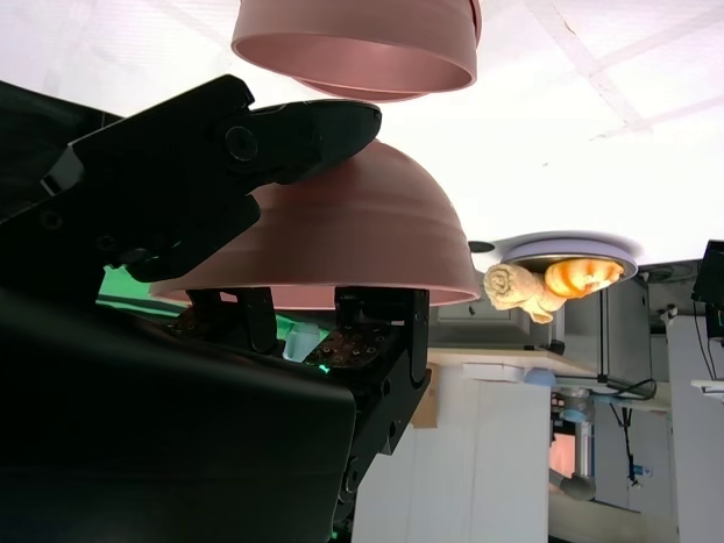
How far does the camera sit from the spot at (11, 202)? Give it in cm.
Around 69.0 centimeters.
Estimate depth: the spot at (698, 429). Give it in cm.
It's 258.5 centimeters away.
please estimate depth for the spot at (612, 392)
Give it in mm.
Close to 2100 millimeters.
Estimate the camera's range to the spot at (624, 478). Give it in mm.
3684 millimeters or so.
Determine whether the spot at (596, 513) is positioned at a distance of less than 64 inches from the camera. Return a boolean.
false
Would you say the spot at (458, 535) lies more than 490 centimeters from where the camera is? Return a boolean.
false
